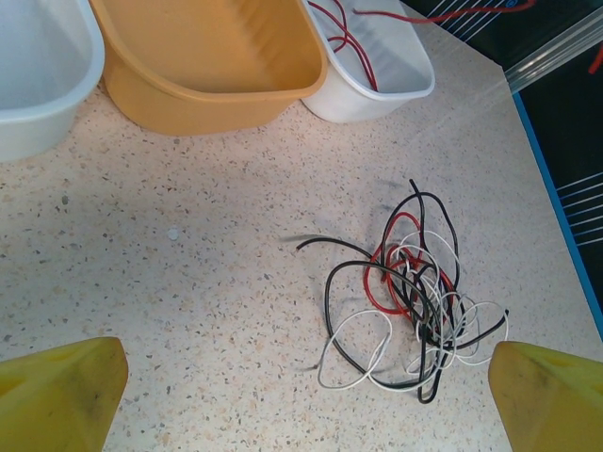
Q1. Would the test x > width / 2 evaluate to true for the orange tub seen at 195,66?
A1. no

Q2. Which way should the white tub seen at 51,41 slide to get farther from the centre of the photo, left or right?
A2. left

